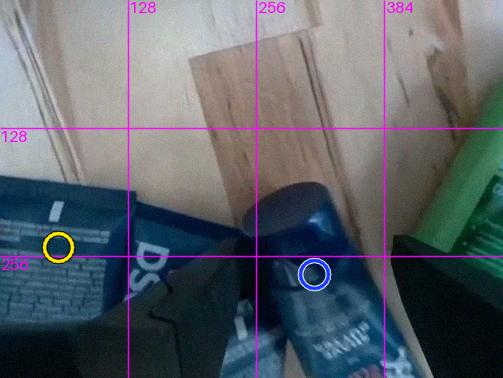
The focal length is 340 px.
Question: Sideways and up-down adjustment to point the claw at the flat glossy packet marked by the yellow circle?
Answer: Move 0.083m left and 0.002m up.

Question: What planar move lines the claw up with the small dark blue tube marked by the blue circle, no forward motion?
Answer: I'd say 0.004m left and 0.001m down.

